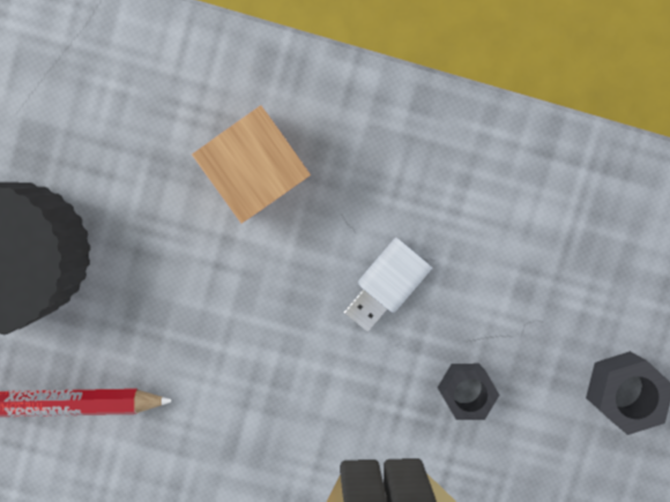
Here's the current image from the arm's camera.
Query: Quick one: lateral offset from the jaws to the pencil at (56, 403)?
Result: 10.9 centimetres to the left, roughly.
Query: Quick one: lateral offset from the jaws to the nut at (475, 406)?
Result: 5.0 centimetres to the right, roughly.
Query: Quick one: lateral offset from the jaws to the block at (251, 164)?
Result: 3.3 centimetres to the left, roughly.
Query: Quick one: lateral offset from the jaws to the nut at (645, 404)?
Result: 11.6 centimetres to the right, roughly.
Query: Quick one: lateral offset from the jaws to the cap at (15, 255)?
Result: 11.3 centimetres to the left, roughly.
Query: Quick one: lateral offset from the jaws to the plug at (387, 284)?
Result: 1.6 centimetres to the right, roughly.
